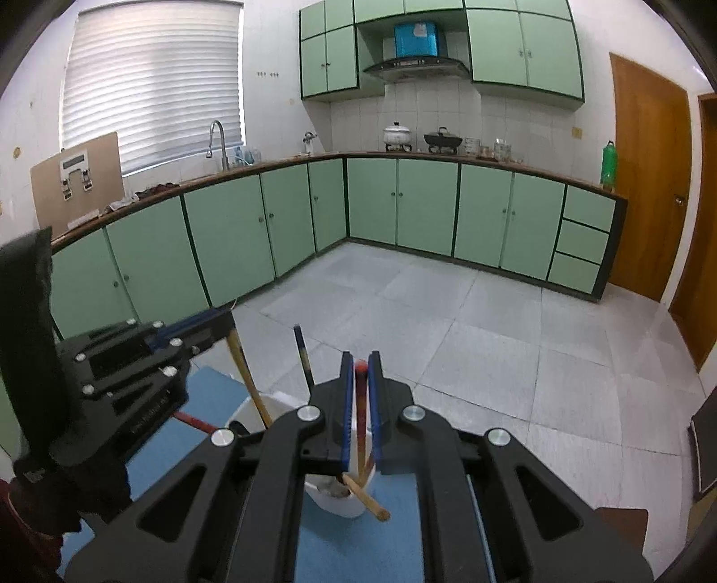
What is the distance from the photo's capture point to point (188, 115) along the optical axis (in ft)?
4.291

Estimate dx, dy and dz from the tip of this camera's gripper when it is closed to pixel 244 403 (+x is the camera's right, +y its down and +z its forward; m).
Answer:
(-0.121, 0.078, 0.124)

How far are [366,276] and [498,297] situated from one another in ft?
2.815

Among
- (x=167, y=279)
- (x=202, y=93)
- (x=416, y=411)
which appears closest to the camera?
(x=416, y=411)

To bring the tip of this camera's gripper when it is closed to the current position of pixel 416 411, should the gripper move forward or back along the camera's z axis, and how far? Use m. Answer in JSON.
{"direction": "back", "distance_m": 0.049}

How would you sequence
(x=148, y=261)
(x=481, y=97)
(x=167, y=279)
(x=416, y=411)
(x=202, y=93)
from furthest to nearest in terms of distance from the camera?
(x=481, y=97) > (x=202, y=93) > (x=167, y=279) > (x=148, y=261) > (x=416, y=411)

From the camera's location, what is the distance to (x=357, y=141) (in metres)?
2.395

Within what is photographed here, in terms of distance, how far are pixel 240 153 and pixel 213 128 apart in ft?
1.405

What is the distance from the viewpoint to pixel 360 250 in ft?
7.250

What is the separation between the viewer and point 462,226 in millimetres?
1768

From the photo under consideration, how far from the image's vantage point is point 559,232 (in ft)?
4.522

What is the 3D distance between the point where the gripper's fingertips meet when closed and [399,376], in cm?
101.0

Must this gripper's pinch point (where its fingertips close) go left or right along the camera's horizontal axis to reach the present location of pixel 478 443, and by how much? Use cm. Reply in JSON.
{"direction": "right", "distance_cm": 3.5}

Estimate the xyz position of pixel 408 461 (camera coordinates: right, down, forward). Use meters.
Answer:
(0.014, 0.048, 0.067)

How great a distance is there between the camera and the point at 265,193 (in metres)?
1.474

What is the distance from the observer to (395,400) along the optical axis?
0.302ft

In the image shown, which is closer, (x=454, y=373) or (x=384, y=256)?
(x=454, y=373)

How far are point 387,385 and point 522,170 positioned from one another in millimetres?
1770

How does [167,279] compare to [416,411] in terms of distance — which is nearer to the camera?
[416,411]

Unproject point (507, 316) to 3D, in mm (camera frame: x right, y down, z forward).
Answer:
(812, 129, 1364)

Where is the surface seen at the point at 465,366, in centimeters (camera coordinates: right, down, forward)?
(45.6, 31.4, 109.5)

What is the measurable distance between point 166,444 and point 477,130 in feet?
8.063

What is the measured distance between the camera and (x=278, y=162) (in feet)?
4.967

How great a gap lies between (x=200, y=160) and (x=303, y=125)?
1.080m

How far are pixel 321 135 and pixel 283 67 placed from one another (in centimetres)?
81.8

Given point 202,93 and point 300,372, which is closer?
point 300,372

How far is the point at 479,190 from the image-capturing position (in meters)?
1.578
